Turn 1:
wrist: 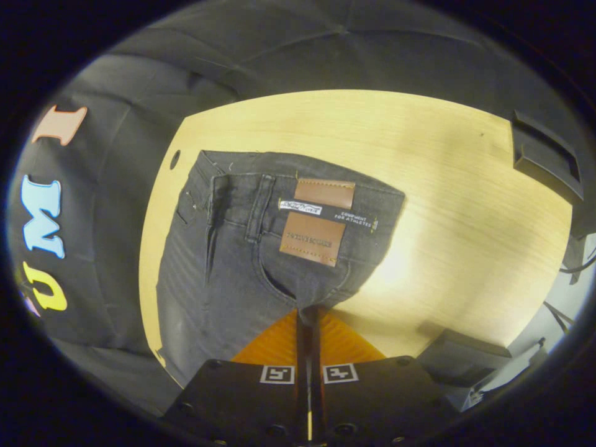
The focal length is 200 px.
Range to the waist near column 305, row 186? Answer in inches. 6.1 inches
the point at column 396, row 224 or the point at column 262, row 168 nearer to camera The point at column 396, row 224
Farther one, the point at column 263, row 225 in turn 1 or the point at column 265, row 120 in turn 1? The point at column 265, row 120 in turn 1
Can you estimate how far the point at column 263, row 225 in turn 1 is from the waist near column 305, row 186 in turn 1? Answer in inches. 2.0 inches
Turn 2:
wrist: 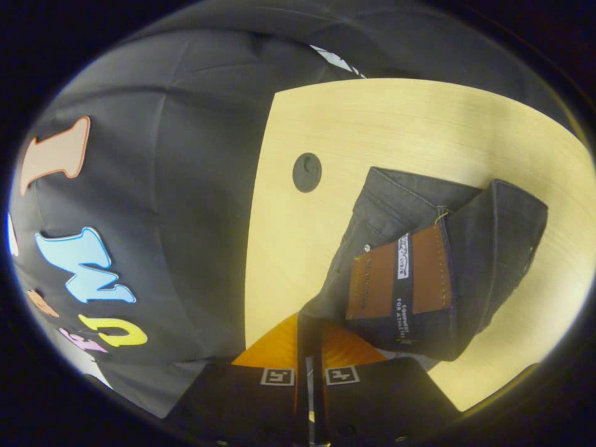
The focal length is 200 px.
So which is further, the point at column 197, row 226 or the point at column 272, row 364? The point at column 197, row 226
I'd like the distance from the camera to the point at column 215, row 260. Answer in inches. 21.5 inches
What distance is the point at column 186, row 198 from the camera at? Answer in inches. 17.2 inches
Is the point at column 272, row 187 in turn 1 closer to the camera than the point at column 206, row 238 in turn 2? Yes
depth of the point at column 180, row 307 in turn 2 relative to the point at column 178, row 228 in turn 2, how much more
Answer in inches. 3.9 inches
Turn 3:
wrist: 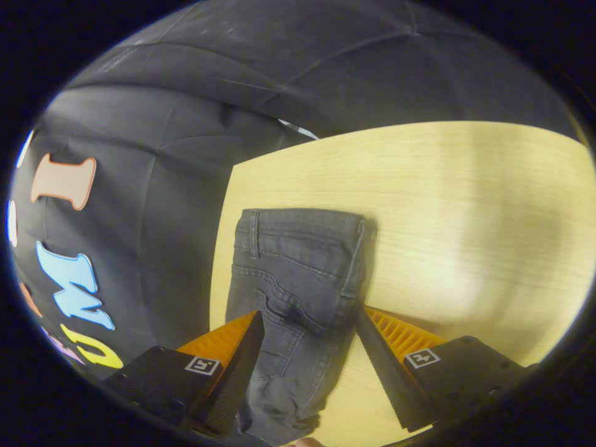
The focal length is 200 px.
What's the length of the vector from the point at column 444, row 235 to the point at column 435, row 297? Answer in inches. 1.7 inches
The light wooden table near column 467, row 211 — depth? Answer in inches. 3.4 inches
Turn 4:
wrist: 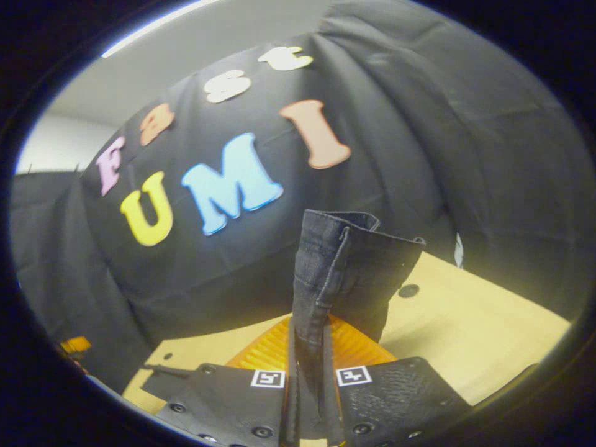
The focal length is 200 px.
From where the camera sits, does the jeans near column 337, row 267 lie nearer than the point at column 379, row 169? Yes
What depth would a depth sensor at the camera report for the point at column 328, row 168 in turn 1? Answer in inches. 6.0 inches
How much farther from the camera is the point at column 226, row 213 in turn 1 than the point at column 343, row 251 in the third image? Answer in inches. 2.0 inches
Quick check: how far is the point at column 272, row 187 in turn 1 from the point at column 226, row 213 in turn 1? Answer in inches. 2.3 inches
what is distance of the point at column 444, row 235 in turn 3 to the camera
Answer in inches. 3.8 inches
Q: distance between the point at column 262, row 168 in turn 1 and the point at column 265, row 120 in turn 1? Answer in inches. 3.9 inches
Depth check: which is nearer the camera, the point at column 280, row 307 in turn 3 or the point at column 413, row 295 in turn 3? The point at column 413, row 295 in turn 3
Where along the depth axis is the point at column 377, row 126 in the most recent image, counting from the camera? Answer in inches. 24.6 inches
